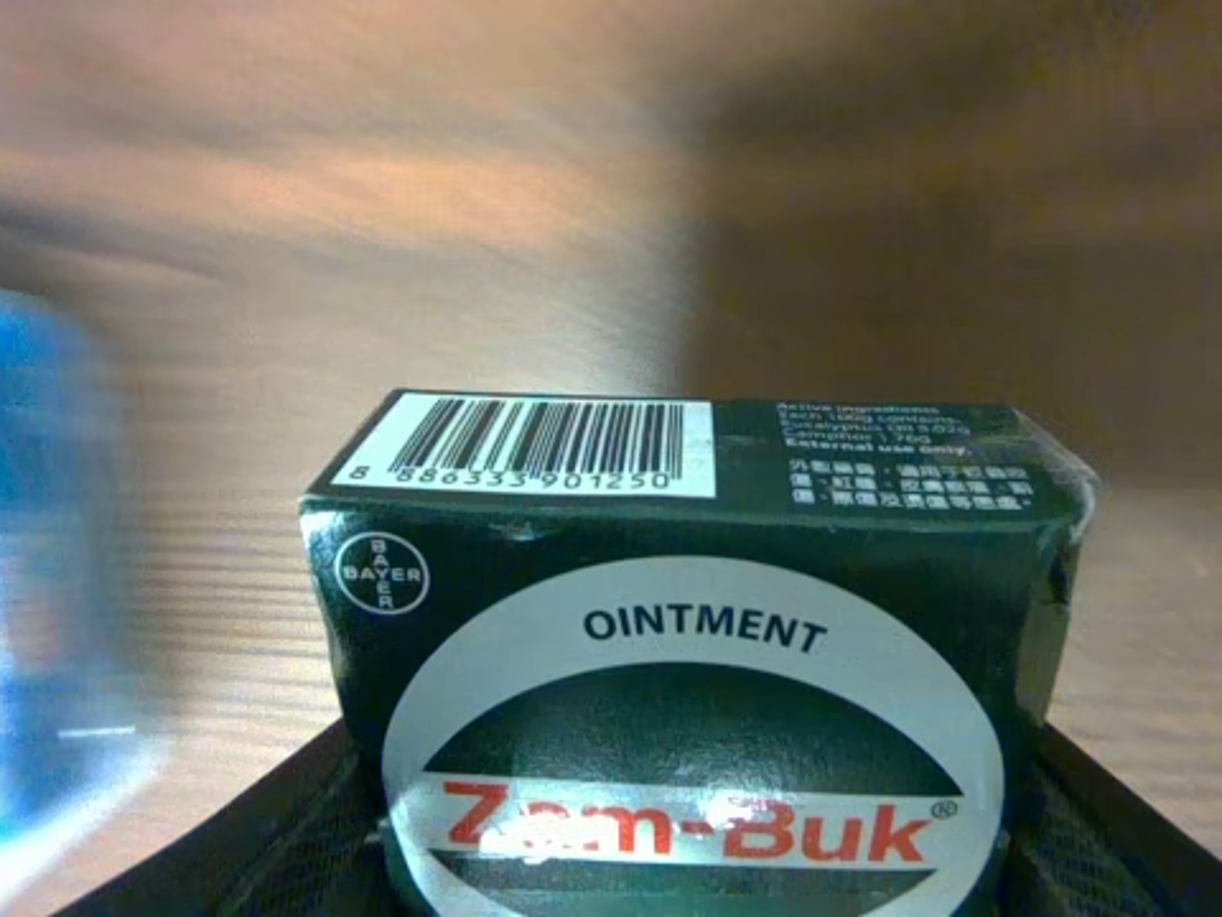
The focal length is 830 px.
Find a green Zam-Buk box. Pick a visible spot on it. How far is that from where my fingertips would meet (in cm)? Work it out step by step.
Where the fingertips would meet: at (696, 759), depth ≈ 9.5 cm
Green Zam-Buk box: at (696, 610), depth ≈ 6.3 cm
Ahead = object depth − fingertip depth = 6.3 − 9.5 = -3.2 cm
Right of the fingertips ≈ 0.0 cm
Down from the fingertips ≈ -2.3 cm
Straight-line distance = √(ahead² + right² + down²) = √((-3.2)² + 0.0² + (-2.3)²) = 3.9 cm
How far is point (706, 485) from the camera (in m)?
0.065
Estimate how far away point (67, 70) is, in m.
0.144
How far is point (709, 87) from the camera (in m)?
0.121
